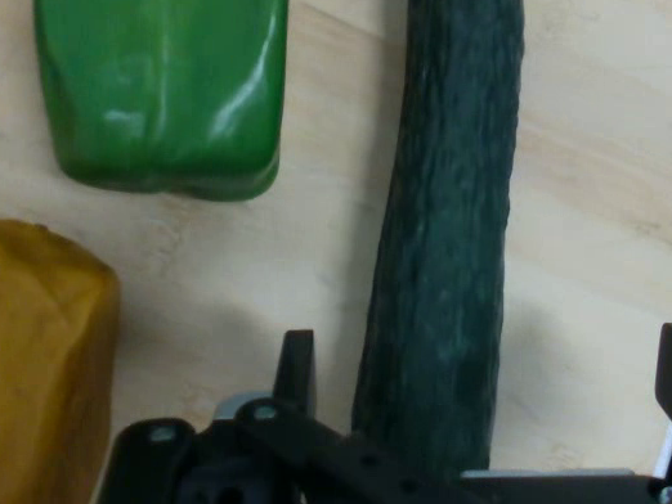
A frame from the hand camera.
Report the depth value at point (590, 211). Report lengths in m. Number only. 0.247
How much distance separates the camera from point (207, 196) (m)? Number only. 0.215
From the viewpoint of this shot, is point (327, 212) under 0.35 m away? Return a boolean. true
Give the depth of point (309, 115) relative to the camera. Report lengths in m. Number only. 0.236
